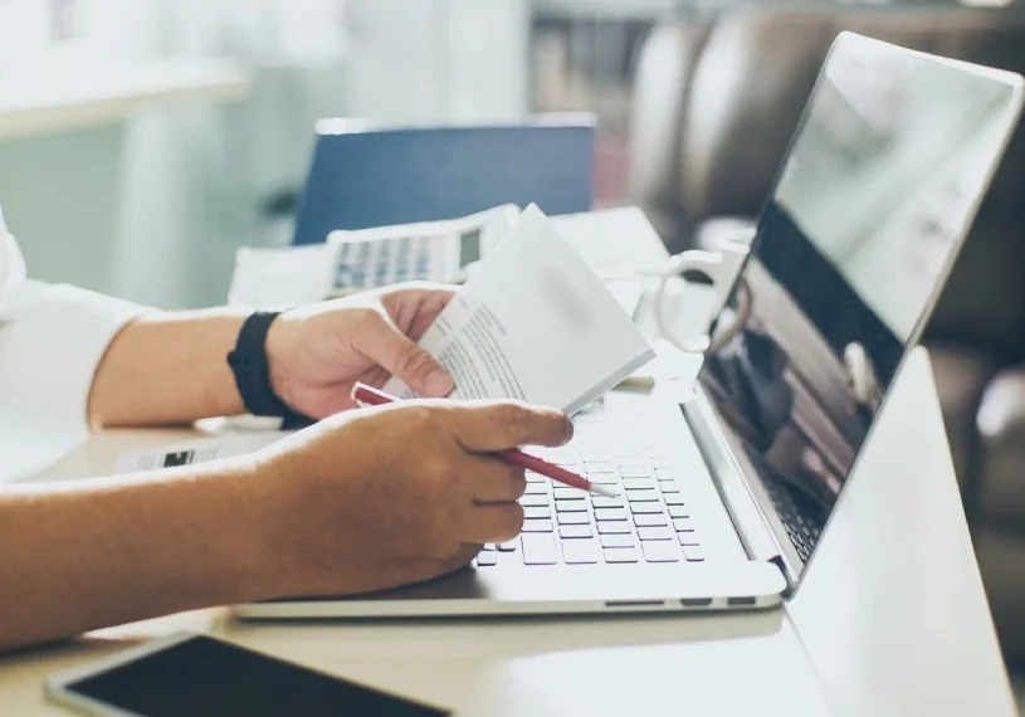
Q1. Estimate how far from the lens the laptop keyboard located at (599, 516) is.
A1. 84.5 cm

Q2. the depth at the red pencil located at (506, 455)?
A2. 78.4 cm

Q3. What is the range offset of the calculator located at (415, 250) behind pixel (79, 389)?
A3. 22.8 cm

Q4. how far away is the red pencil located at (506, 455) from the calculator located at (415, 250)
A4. 46.3 cm

